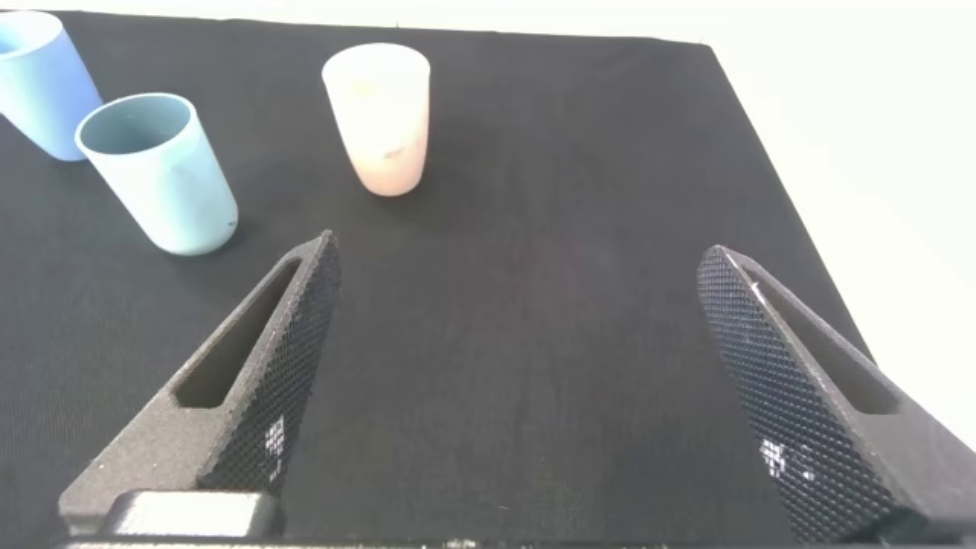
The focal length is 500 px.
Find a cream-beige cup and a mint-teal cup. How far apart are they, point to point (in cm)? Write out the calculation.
Cream-beige cup: pixel (378, 113), depth ≈ 35.7 cm
Mint-teal cup: pixel (162, 173), depth ≈ 31.9 cm
Difference in the image plane ≈ 14.2 cm
Depth difference = 35.7 - 31.9 = 3.8 cm
Straight-line distance = √(difference in the image plane² + depth difference²) = √(14.2² + 3.8²) = 14.7 cm
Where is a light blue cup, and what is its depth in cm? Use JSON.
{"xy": [43, 80], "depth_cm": 38.6}
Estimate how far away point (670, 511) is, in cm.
27.5
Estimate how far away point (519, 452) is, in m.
0.293
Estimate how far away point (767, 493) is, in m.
0.284
